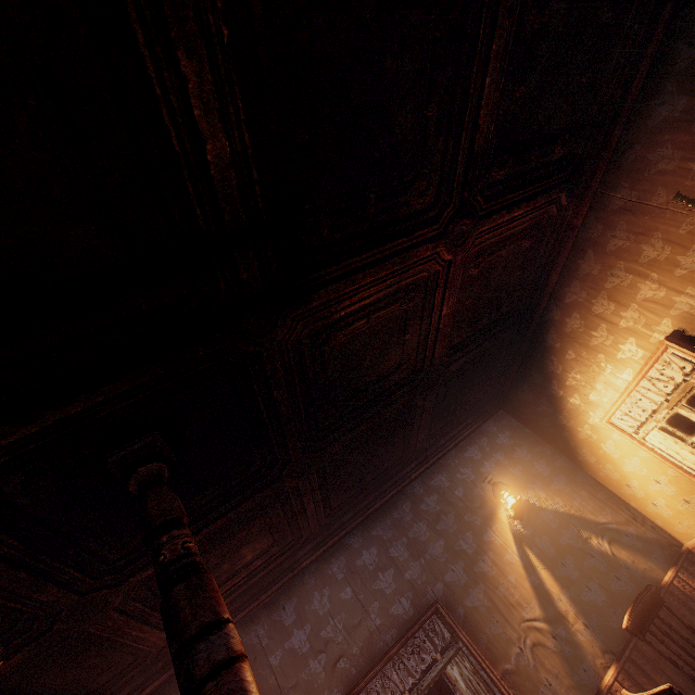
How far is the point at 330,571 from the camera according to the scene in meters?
4.64

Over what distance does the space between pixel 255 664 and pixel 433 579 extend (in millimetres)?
2331

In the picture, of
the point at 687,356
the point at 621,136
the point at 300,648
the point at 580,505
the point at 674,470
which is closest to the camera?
the point at 621,136

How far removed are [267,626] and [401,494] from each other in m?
2.41

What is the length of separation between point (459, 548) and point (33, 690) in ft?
15.0

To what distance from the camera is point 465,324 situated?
13.3 feet

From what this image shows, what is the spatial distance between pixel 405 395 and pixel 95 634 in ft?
11.8

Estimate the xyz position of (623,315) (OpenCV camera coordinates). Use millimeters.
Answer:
(3268, -379, 4109)

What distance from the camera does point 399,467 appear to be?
536cm

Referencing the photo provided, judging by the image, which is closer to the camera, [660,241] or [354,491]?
[660,241]

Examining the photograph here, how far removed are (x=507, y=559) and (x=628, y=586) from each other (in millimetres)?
1442

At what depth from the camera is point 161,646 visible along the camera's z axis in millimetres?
3801

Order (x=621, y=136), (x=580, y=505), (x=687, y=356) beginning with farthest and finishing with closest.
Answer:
1. (x=580, y=505)
2. (x=687, y=356)
3. (x=621, y=136)

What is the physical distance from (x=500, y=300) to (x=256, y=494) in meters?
3.52

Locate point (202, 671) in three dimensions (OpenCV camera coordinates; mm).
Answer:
(-561, 1253, 1344)

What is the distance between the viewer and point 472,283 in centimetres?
365

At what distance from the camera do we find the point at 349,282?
99.4 inches

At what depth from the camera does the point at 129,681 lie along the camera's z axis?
12.4ft

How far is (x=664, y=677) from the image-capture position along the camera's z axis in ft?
12.4

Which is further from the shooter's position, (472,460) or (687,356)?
(472,460)

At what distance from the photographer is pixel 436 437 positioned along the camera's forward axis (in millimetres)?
5645

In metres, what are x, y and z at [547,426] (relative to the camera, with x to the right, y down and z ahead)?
(3.31, 1.30, 5.75)
